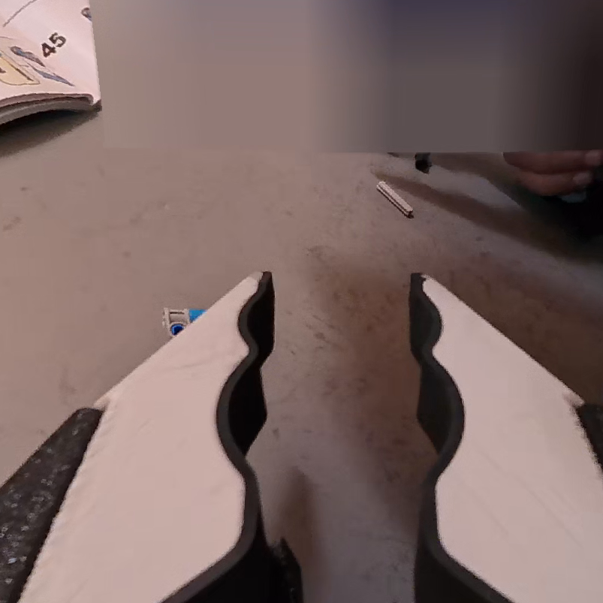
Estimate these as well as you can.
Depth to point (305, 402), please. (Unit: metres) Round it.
~0.21 metres

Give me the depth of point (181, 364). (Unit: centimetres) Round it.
~10 centimetres

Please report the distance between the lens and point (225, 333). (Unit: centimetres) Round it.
~11 centimetres

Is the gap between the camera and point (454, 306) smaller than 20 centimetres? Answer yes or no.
Yes

